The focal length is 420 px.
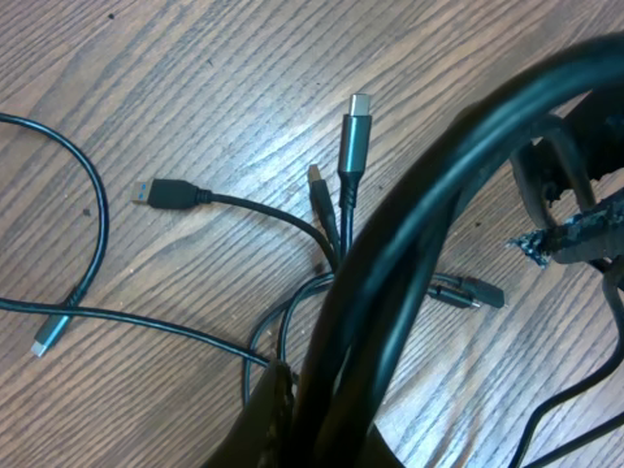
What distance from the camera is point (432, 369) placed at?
10.04 inches

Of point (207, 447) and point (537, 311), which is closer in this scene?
point (207, 447)

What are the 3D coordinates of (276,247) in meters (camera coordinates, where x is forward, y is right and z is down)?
(0.253, -0.021, 0.008)

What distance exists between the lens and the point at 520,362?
260 millimetres

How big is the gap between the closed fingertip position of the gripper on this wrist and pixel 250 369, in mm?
162

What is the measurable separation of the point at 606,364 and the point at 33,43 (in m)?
0.40

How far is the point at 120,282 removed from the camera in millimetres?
244

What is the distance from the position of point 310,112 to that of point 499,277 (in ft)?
0.51

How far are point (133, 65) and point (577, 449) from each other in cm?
36.0

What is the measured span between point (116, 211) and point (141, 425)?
124mm

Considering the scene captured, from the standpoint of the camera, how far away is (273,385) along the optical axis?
7.9 centimetres

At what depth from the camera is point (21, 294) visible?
23.9 centimetres

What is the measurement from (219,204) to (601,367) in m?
0.26

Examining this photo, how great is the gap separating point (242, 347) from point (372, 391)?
196 mm

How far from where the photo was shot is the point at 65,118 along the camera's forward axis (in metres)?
0.25

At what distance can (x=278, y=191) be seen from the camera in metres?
0.26

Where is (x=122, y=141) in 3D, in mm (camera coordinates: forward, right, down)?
(250, -112, -55)

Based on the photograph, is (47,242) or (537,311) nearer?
(47,242)

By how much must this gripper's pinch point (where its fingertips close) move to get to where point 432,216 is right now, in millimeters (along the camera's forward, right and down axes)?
(-38, 17, -36)

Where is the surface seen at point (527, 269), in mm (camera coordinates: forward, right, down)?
(264, 135, 22)

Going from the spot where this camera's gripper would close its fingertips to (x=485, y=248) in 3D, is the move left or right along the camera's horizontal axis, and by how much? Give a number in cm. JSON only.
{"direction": "right", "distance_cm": 10.9}

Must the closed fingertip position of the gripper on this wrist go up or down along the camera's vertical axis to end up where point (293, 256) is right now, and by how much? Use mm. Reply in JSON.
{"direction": "up", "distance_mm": 20}

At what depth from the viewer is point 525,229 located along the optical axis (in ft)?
0.87

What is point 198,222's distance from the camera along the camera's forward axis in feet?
0.82
